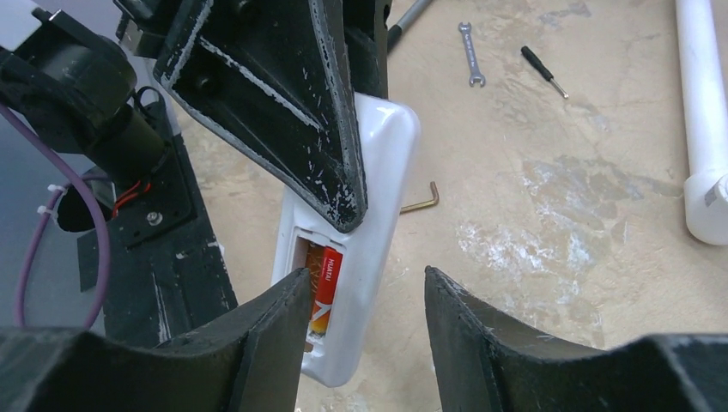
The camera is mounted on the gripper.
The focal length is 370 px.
In this picture, the battery is left of the gripper or right? Left, judging by the image.
Is the fingertip distance to the remote control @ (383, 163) shorter than 8 centimeters? True or false? true
